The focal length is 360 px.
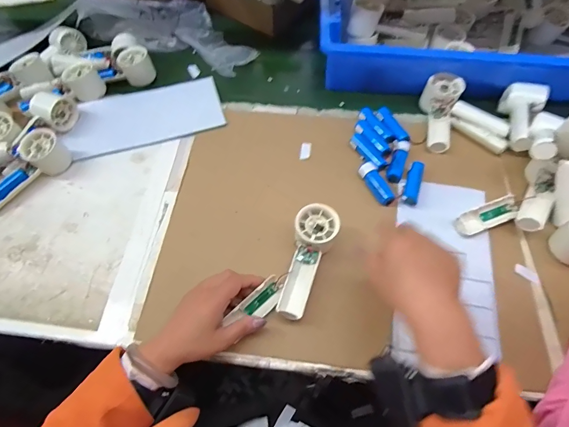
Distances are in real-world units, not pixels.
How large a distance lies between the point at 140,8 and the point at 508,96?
70.2 cm

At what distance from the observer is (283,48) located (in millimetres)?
815

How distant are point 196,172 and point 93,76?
28.3cm

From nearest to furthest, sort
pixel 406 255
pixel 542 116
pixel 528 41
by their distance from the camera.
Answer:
pixel 406 255 < pixel 542 116 < pixel 528 41

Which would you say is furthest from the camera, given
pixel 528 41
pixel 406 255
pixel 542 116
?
pixel 528 41

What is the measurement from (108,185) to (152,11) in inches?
15.08

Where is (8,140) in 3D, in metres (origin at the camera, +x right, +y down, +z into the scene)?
(-0.442, -0.117, 0.559)

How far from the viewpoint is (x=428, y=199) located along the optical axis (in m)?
0.561

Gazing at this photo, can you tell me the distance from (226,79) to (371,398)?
673 mm

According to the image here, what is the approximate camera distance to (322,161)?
0.602m

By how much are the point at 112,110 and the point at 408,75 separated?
53.9cm

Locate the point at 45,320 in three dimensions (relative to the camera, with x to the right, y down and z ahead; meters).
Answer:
(-0.318, 0.142, 0.467)

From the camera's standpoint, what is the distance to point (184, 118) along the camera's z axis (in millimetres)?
638

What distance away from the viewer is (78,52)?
0.742 meters

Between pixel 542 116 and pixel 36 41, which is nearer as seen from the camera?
pixel 542 116

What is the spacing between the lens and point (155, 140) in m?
0.628

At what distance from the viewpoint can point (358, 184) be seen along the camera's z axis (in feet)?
1.896

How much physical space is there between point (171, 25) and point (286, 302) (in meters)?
0.637

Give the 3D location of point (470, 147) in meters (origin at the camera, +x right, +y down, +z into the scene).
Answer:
(0.312, -0.111, 0.625)

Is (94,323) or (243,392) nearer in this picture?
(94,323)

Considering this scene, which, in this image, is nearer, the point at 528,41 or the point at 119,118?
the point at 119,118

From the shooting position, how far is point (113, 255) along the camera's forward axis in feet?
1.700

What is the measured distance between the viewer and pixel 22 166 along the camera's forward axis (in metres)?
0.556
